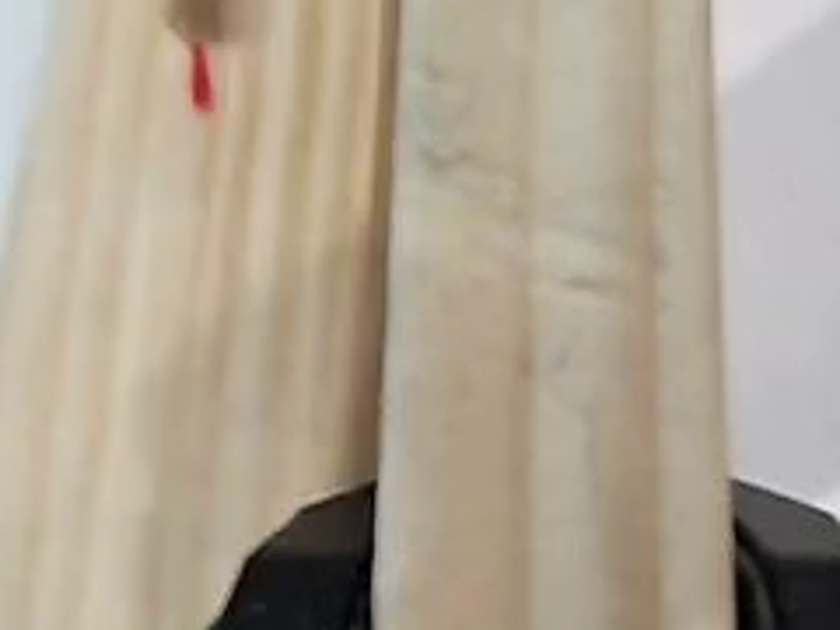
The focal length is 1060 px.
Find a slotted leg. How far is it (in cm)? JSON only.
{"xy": [152, 306], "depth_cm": 10.7}
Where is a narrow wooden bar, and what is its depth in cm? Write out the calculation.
Location: (540, 243)
Edges: (379, 448), (726, 448)
Apparent span = 726 - 379 = 347 px
True span ~ 2.4 cm
Distance from the camera = focal length * true span / apparent span = 1060 * 2.4 / 347 = 7.3 cm
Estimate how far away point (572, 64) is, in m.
0.082
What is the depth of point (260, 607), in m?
0.072
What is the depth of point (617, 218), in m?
0.078
